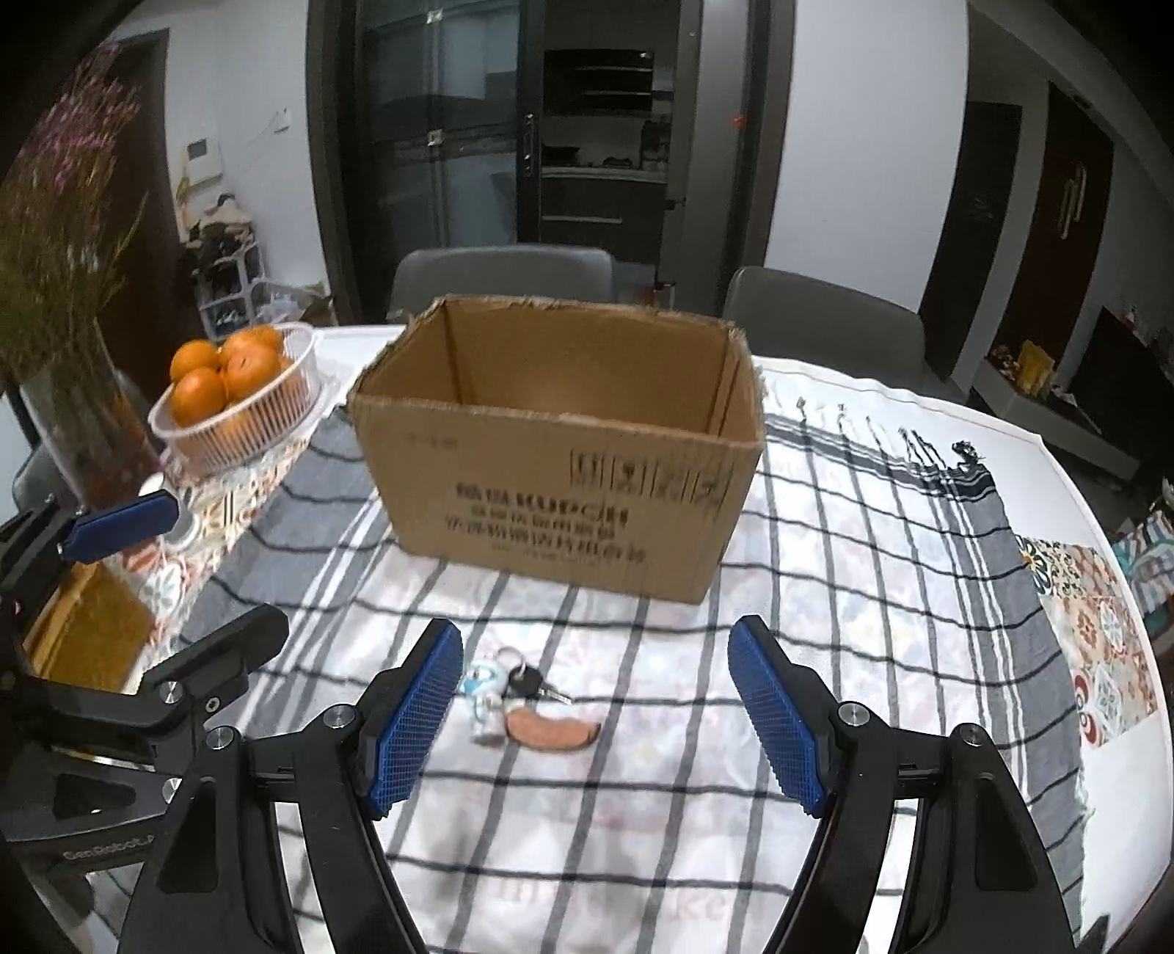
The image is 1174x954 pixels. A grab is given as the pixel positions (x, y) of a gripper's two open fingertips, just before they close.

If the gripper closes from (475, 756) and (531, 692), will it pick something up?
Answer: Yes

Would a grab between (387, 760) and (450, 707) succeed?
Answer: No

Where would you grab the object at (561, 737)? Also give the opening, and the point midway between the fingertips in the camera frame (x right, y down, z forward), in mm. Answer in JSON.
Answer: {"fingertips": [[517, 767], [527, 663]], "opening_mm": 68, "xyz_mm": [-43, 124, 247]}

